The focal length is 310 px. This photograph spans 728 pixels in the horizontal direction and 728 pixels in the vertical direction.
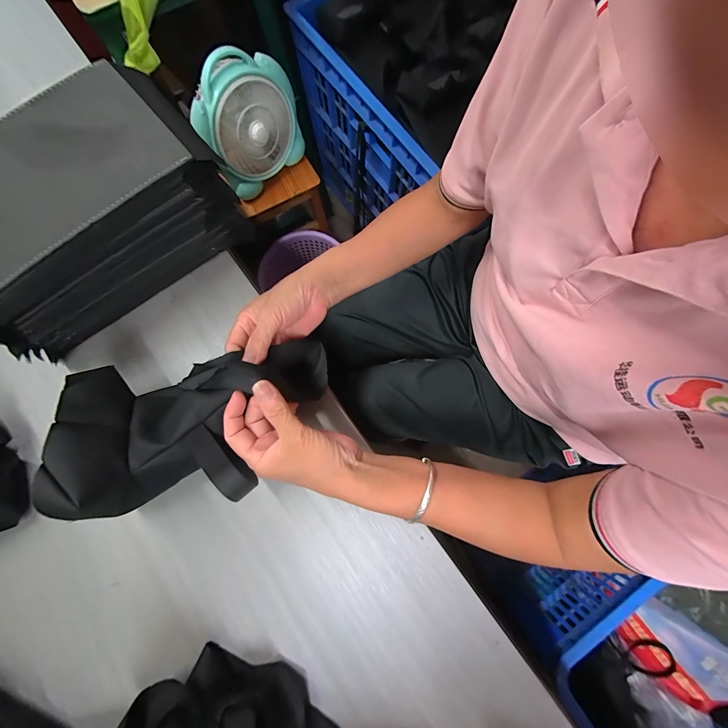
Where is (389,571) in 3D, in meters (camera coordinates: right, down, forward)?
(0.029, 0.236, 0.358)

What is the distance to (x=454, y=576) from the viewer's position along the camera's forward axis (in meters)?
0.355

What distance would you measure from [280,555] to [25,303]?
362 millimetres

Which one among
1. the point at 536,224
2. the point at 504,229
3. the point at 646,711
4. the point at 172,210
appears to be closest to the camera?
the point at 536,224

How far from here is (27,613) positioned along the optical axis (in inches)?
13.84

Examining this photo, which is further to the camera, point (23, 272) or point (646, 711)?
point (646, 711)

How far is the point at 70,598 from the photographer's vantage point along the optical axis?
1.173 ft

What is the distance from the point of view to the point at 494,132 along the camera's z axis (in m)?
0.276

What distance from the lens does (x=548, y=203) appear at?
0.235 metres

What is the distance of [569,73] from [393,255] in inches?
8.35

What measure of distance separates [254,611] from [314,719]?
0.394ft

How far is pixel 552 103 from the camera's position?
0.690ft

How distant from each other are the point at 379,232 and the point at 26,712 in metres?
0.643

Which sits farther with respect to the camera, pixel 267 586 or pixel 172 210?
pixel 267 586

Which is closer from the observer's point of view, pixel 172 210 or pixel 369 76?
pixel 172 210

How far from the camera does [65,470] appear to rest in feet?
0.862

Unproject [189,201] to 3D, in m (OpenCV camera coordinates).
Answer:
(-0.179, -0.167, 0.323)

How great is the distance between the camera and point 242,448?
294 mm

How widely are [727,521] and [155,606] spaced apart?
508mm

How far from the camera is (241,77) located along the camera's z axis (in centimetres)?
59.6

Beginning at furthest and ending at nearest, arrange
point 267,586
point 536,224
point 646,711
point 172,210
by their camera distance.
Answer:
point 646,711, point 267,586, point 172,210, point 536,224

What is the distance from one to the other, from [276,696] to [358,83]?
98.6 cm

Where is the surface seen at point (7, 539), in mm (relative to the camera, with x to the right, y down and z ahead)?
(-412, 203, 364)
